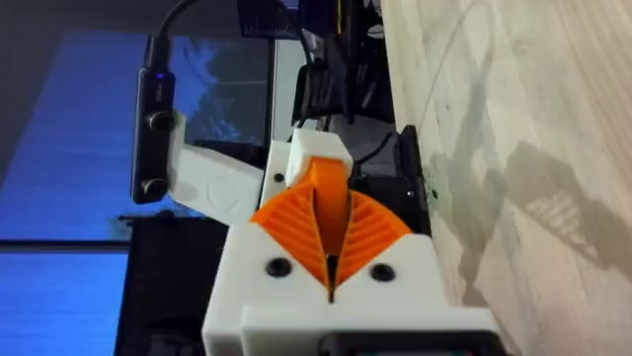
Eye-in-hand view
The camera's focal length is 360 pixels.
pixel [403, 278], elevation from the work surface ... 15cm.
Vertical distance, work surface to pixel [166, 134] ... 28cm.
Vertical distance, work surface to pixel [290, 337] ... 18cm.
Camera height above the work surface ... 19cm.
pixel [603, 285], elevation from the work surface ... 0cm.
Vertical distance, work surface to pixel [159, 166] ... 29cm.
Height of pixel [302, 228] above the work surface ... 18cm.
